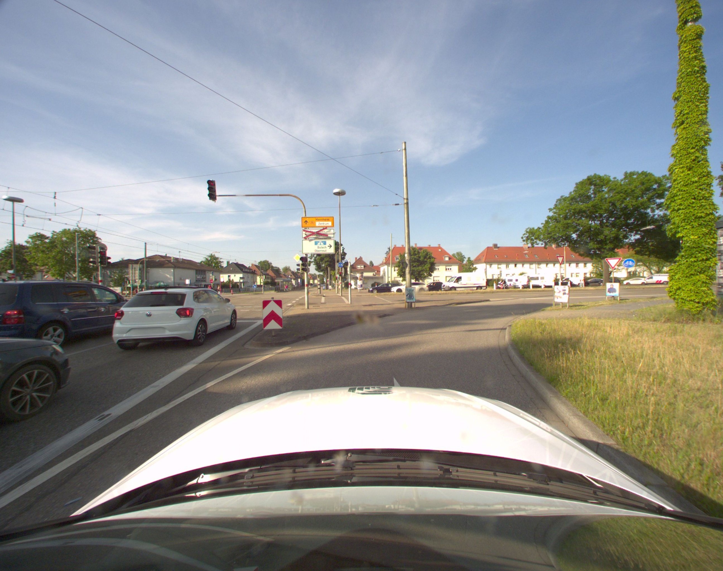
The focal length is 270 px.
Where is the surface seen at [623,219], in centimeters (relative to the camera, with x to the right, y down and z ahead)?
(3092, -761, 3257)

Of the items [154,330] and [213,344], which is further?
[213,344]

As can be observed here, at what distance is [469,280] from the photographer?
35.6 m

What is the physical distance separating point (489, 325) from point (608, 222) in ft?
110

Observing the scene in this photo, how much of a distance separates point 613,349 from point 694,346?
1.62 m

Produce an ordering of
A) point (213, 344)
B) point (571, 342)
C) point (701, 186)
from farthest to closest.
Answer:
point (701, 186) → point (213, 344) → point (571, 342)

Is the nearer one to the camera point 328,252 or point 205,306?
point 205,306

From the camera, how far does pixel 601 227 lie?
33.6 metres

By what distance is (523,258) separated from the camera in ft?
249

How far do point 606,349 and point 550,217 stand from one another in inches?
1545

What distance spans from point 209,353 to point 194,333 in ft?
3.11

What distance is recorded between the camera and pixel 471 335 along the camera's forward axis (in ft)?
26.1

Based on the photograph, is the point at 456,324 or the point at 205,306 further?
the point at 456,324

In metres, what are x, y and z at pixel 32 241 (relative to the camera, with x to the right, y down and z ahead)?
(-66.59, -8.35, 53.98)

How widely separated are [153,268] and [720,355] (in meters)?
85.0

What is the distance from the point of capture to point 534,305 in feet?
57.9

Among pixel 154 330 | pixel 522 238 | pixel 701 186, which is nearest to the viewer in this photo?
pixel 154 330

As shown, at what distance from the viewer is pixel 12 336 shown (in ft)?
10.1

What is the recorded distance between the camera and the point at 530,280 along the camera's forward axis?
5185 centimetres

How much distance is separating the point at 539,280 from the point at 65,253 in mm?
99248

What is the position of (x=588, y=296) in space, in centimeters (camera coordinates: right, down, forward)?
(2012, 111, 2458)

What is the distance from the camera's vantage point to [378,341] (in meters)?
7.14

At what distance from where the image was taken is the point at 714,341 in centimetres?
495
